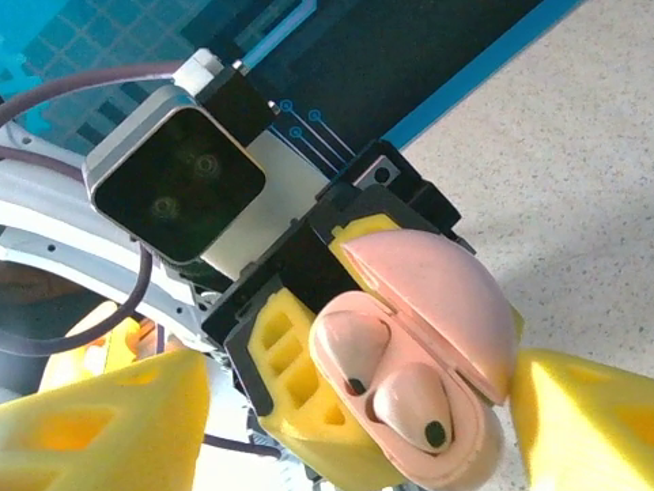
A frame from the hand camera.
Q: Suppose the right side of the image were blacked out. Would the part of the charging case located at (443,306) be hidden?
A: yes
Q: From the middle of the image, which direction, left or right, should a sideways sweep go so that it meets the charging case located at (443,306) on its way to the border?
A: right
Q: Cropping slivers off the image's upper edge, which object is lost sooner, the earbud located at (409,403) or the lid?
A: the lid
